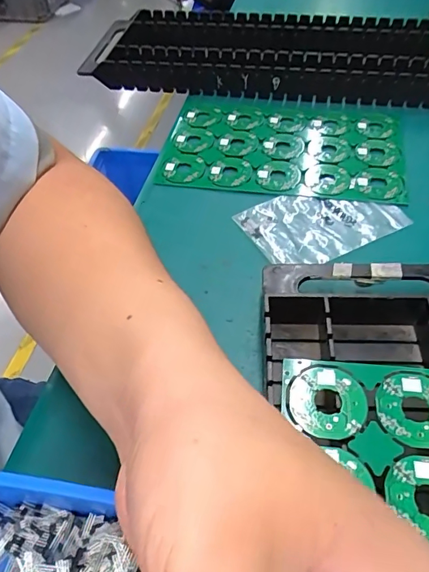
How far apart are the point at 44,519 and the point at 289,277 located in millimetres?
200

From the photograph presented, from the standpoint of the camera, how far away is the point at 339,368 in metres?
0.244

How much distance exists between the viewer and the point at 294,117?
1.497 feet

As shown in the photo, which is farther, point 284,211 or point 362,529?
point 284,211

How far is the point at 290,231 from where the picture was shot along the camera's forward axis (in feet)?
1.166

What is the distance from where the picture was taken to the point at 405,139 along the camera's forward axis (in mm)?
424

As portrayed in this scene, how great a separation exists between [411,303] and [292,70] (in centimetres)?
29.8

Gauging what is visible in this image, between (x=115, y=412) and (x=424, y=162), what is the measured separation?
354 millimetres

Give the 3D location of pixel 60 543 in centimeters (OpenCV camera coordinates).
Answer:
(-7.5, 12.6, 22.2)

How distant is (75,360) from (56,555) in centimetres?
9.7

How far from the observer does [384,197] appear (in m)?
0.373

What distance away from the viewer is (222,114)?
470mm

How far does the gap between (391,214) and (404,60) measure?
201 millimetres

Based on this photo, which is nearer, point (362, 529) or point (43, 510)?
point (362, 529)

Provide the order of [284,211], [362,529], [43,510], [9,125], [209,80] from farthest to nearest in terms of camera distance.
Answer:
1. [209,80]
2. [284,211]
3. [9,125]
4. [43,510]
5. [362,529]

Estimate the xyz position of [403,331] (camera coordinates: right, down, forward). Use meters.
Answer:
(0.123, 0.030, 0.294)

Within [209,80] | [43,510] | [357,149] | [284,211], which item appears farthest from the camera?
[209,80]

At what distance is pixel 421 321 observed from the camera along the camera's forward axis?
0.292 m

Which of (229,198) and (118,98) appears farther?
(118,98)

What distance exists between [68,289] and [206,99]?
342 millimetres

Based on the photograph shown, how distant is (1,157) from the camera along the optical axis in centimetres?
27.0

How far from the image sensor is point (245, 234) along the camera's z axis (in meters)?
0.367

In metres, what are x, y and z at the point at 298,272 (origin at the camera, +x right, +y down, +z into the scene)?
(0.057, -0.009, 0.308)
